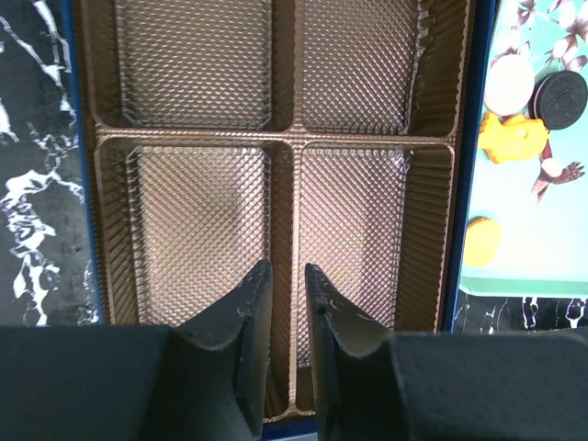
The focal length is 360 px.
What distance separates the spot at pixel (476,148) from the camera, in metres?

Approx. 0.206 m.

Which of the spot at pixel (517,211) or the spot at pixel (98,62) is the shorter distance from the camera?

The spot at pixel (98,62).

Can you tell how far the spot at pixel (79,255) is from the camera, in metres?

Approx. 0.239 m.

Camera distance of the spot at pixel (378,303), in metres?

Approx. 0.281 m.

depth from camera for the spot at pixel (117,254)
In metres, please.

Approx. 0.195 m.

From where this photo was taken, how far away is the spot at pixel (263,398), in metres?

Approx. 0.117 m.

